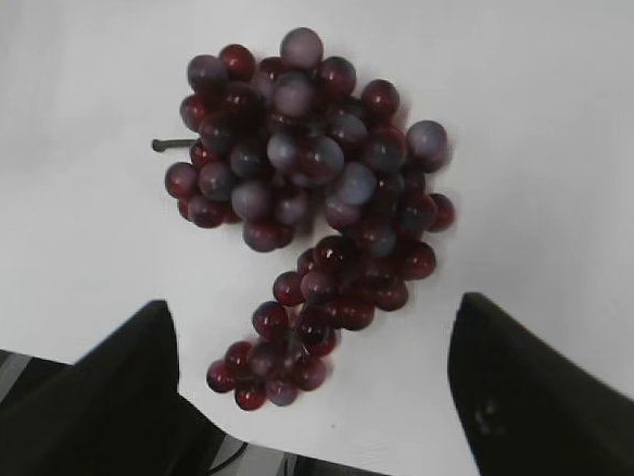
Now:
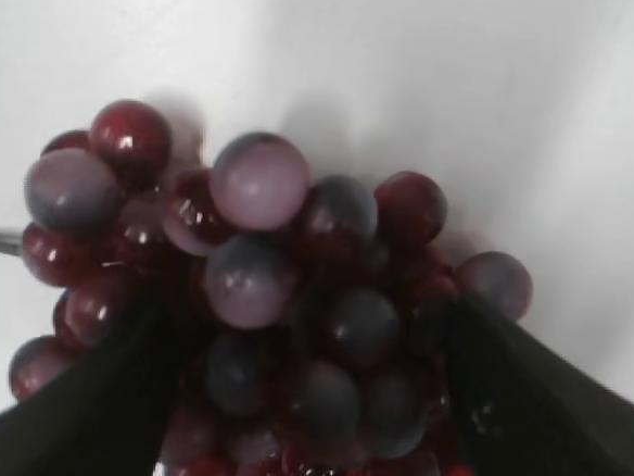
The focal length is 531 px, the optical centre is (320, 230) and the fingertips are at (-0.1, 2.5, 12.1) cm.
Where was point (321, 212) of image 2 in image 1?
[326, 65]
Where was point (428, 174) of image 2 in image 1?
[389, 80]
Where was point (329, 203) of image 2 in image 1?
[329, 61]
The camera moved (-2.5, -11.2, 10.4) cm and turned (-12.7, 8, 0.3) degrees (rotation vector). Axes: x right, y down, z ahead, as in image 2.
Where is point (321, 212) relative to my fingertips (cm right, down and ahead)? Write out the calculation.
In image 1: (326, 65)
Lens distortion: small
Without the rotation = (326, 65) rotated by (12.7, -8, -0.3) degrees = (247, -78)
Disparity in y = -78 - 212 = -290 px
Pixels from centre = -78 - 230 = -308 px
Depth = (focal length * move down - pixels from centre * move ahead) / disparity = (531 * (-11.2) - (-308) * 10.4) / (-290) = (-5947.2 - (-3203.2)) / (-290) = -2744 / (-290) = 9.5 cm
Right of the camera = (x - centre x) * depth / focal length = (321 - 320) * 9.5 / 531 = 0.0 cm
Down from the camera = (y - centre y) * depth / focal length = (212 - 230) * 9.5 / 531 = -0.3 cm
Offset = (right, down, depth) - fingertips = (0.0, -0.3, 9.5) - (-0.1, 2.5, 12.1) = (0.1, -2.8, -2.6) cm
Would the fingertips close on that exact spot? no
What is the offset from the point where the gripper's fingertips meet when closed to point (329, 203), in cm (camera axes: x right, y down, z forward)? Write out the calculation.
In image 1: (329, 61)
Lens distortion: small
Without the rotation = (329, 61) rotated by (12.7, -8, -0.3) degrees = (250, -83)
Disparity in y = -83 - 203 = -286 px
Pixels from centre = -83 - 230 = -313 px
Depth = (focal length * move down - pixels from centre * move ahead) / disparity = (531 * (-11.2) - (-313) * 10.4) / (-286) = (-5947.2 - (-3255.2)) / (-286) = -2692 / (-286) = 9.4 cm
Right of the camera = (x - centre x) * depth / focal length = (329 - 320) * 9.4 / 531 = 0.2 cm
Down from the camera = (y - centre y) * depth / focal length = (203 - 230) * 9.4 / 531 = -0.5 cm
Offset = (right, down, depth) - fingertips = (0.2, -0.5, 9.4) - (-0.1, 2.5, 12.1) = (0.3, -3.0, -2.7) cm
Would the fingertips close on that exact spot? no
